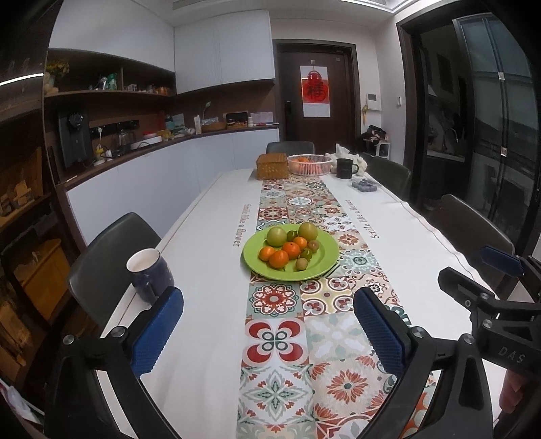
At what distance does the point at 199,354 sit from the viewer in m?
0.27

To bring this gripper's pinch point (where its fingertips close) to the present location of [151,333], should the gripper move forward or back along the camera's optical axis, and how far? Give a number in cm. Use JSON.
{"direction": "back", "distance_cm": 5.8}

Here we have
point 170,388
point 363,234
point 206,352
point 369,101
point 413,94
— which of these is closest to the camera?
point 170,388

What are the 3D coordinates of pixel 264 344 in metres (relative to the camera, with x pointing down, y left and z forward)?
(0.178, 0.006, 0.288)

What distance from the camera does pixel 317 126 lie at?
7.348 ft

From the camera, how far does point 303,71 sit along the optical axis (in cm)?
190.7

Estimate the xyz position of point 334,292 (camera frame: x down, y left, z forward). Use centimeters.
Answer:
(12.0, -12.7, 36.9)

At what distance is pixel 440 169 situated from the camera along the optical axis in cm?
163.0

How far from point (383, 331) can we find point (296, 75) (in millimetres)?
2644

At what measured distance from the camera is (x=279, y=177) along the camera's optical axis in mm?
1029

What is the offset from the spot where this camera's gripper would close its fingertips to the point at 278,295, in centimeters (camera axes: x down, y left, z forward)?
(8.9, -1.9, 24.9)

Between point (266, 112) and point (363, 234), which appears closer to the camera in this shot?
point (363, 234)

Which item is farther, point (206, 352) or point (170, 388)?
point (206, 352)

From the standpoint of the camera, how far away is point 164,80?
5.345ft

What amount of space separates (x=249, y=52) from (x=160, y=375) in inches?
90.09

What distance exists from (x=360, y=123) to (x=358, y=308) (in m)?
2.53

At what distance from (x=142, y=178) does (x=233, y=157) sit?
106.2 centimetres

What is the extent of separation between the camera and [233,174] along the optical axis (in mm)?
1195

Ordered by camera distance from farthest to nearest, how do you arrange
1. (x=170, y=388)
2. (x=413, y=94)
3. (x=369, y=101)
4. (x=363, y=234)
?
1. (x=369, y=101)
2. (x=413, y=94)
3. (x=363, y=234)
4. (x=170, y=388)

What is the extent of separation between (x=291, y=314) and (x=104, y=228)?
99.8cm

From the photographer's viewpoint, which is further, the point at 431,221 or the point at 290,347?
the point at 431,221

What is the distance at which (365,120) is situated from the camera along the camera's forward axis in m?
2.00

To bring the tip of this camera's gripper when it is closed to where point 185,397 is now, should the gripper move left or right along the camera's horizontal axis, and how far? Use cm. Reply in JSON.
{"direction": "left", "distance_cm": 11.6}

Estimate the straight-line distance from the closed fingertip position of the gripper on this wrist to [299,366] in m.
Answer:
0.20

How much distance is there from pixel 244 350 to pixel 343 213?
0.53 metres

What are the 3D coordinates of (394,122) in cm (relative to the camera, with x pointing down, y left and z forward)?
(-114.5, -133.9, 169.7)

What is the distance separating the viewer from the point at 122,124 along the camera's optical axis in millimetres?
1281
